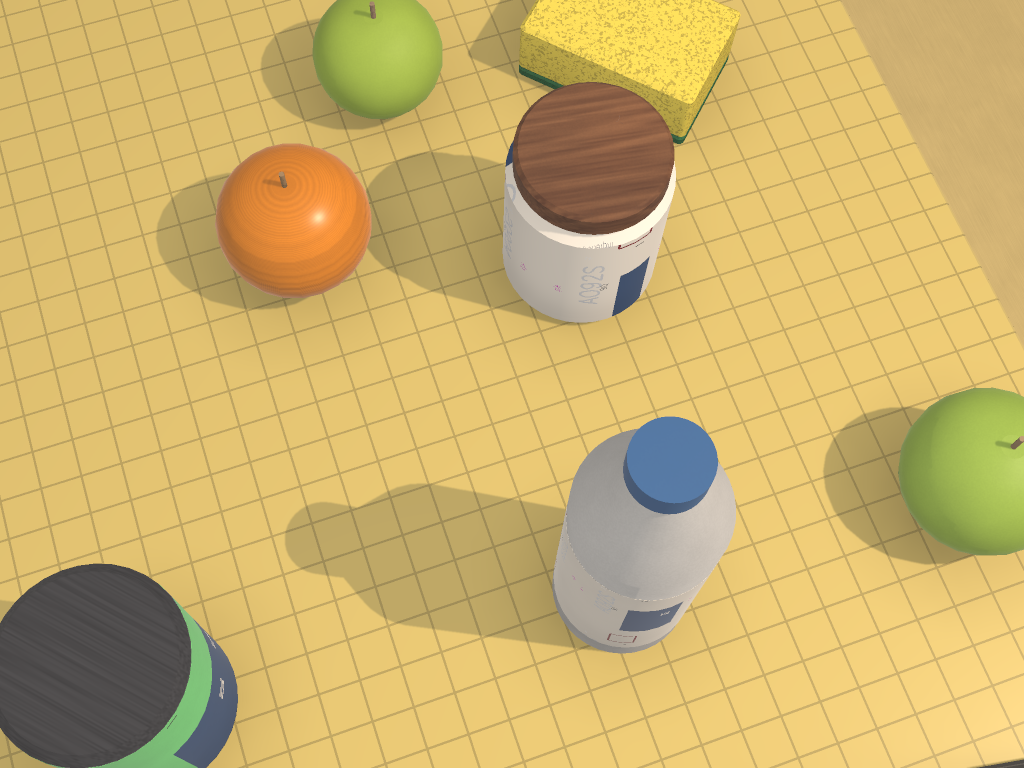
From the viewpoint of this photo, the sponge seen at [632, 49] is 67.3 cm away.
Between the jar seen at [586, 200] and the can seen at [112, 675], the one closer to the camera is the can.
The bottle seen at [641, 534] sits 46.7 cm from the camera.
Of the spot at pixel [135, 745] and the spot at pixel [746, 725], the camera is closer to the spot at pixel [135, 745].
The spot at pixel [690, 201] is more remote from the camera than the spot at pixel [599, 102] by 10.2 cm.
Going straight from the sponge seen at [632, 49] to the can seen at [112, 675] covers 38.6 cm.
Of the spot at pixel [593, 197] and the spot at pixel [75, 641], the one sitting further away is the spot at pixel [593, 197].
